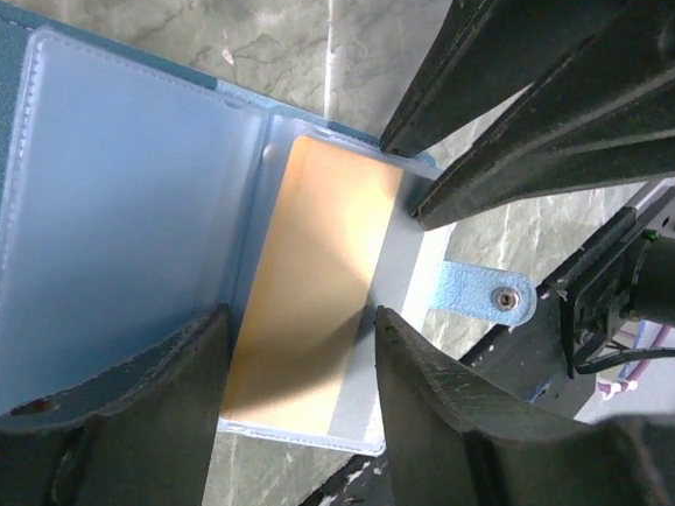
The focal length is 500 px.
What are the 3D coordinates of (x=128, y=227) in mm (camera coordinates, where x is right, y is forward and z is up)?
(-53, 125, 6)

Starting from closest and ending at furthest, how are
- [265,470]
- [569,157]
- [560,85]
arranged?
[560,85] < [569,157] < [265,470]

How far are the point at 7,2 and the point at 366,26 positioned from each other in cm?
10.6

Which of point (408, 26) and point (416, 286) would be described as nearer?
point (416, 286)

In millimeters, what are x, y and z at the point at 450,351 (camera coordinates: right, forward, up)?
(55, 247, -48)

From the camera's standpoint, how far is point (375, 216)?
14.9 cm

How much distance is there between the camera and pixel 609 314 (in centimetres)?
33.8

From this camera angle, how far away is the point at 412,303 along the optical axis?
156mm

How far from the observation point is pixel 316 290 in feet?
0.486

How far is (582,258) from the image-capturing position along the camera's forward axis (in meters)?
0.329

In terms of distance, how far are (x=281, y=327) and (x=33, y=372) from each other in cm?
6.4

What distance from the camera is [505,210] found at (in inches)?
9.99

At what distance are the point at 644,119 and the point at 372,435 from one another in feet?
0.368

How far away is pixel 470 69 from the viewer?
0.131 metres

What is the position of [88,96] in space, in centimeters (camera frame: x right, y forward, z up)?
(-5.6, 11.2, 3.5)

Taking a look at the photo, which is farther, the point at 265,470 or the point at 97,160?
the point at 265,470

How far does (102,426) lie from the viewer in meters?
0.063

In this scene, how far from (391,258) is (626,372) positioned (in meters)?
0.363

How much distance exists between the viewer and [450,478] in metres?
0.061

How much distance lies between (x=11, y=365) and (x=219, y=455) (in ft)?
0.247

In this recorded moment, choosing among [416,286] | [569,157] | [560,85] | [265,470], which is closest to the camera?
[560,85]

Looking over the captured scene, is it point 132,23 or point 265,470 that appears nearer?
point 132,23

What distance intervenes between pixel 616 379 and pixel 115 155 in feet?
1.379
